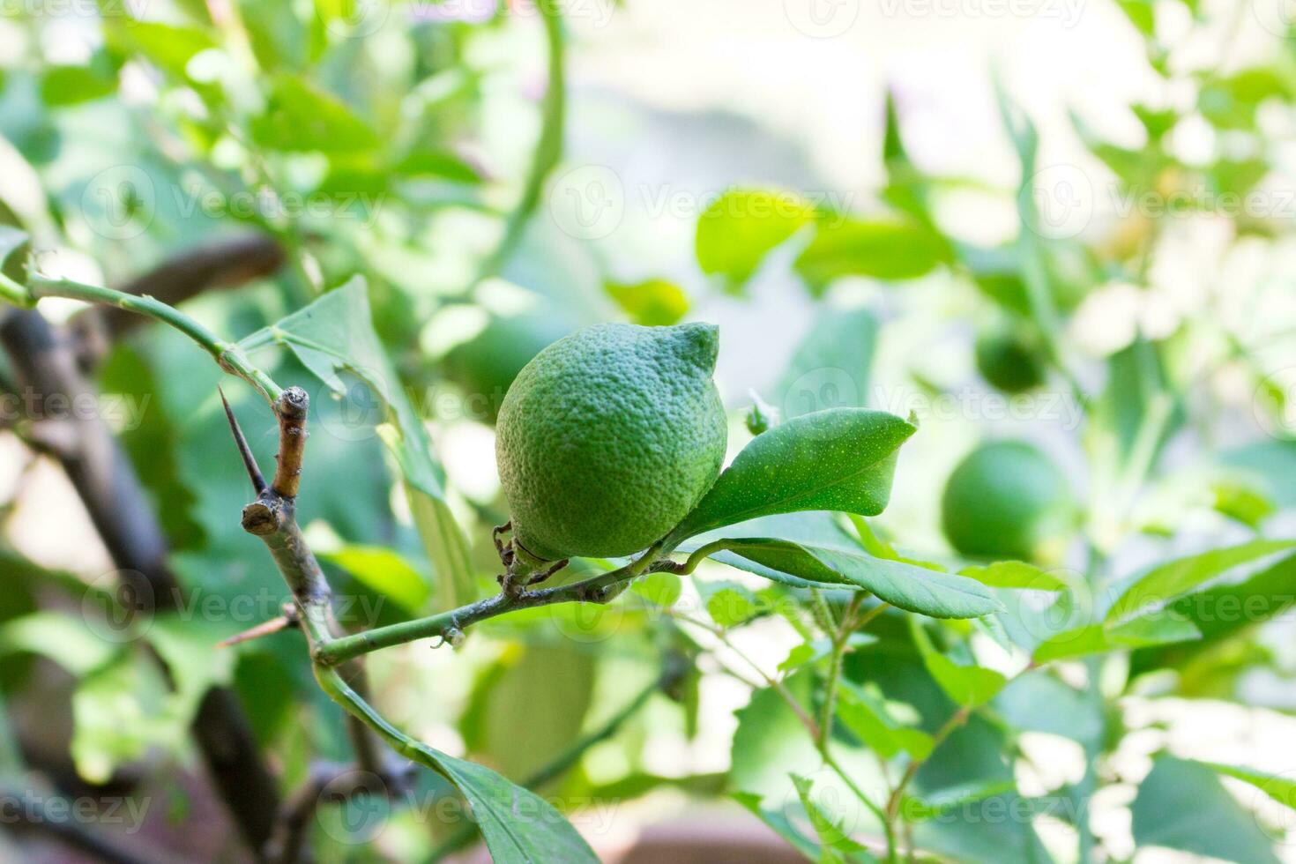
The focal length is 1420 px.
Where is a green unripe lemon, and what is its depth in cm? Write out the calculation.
Location: (609, 438)
Edges: (521, 544), (705, 324)
Span in the image = sqrt((705 - 521)^2 + (544 - 324)^2) = 287 px
Physical span: about 5.9 cm
Depth = focal length * physical span / span in the image = 1420 * 5.9 / 287 = 29.2 cm
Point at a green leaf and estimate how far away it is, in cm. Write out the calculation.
Location: (403, 432)
Edges: (315, 302), (473, 598)
Span in the image = sqrt((473 - 315)^2 + (598 - 302)^2) = 336 px
Physical span: about 8.2 cm
Depth = focal length * physical span / span in the image = 1420 * 8.2 / 336 = 34.7 cm
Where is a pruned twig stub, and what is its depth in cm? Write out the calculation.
Location: (291, 439)
Edges: (286, 496), (294, 388)
Span in the image = sqrt((294 - 286)^2 + (496 - 388)^2) = 108 px
Physical span: about 2.3 cm
Depth = focal length * physical span / span in the image = 1420 * 2.3 / 108 = 30.2 cm
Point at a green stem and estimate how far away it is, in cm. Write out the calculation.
Location: (481, 614)
Edges: (315, 656), (655, 560)
Span in the image = sqrt((655 - 315)^2 + (656 - 560)^2) = 353 px
Physical span: about 7.4 cm
Depth = focal length * physical span / span in the image = 1420 * 7.4 / 353 = 29.8 cm
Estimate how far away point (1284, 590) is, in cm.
47.4
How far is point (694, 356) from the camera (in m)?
0.302
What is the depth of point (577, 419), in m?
0.290
